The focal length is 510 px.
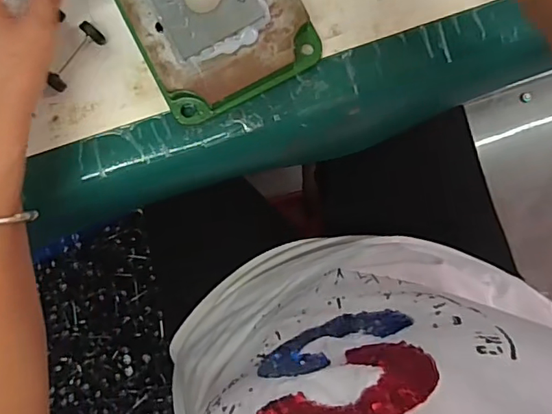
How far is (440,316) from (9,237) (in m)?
0.27

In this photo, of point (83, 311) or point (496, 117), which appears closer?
point (83, 311)

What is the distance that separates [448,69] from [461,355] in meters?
0.21

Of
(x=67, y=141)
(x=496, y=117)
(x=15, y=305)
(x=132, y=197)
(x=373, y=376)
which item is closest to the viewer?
(x=373, y=376)

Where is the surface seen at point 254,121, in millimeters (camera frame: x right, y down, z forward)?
(-16, -63, 373)

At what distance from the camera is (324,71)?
374mm

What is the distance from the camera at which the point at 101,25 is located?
14.22 inches

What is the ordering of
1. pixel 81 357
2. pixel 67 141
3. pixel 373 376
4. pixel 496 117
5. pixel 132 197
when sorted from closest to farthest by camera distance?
pixel 373 376 < pixel 67 141 < pixel 132 197 < pixel 81 357 < pixel 496 117

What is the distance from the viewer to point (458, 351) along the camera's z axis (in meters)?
0.28

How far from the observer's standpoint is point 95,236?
3.289 ft

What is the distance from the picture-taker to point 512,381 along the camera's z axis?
25.7cm

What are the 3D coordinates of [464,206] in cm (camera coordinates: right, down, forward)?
(20.9, -0.2, 59.9)

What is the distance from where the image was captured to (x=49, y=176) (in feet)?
1.21

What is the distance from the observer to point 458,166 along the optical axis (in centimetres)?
59.7

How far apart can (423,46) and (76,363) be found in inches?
31.66

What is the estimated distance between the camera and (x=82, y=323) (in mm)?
924

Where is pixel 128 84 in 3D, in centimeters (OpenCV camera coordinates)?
(-11.1, -9.1, 36.8)

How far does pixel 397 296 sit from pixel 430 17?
19.8 cm

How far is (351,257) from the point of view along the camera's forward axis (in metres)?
0.48

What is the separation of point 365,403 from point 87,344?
0.77m

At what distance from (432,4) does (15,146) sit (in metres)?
0.30

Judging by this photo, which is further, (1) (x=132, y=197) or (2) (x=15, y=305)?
(1) (x=132, y=197)
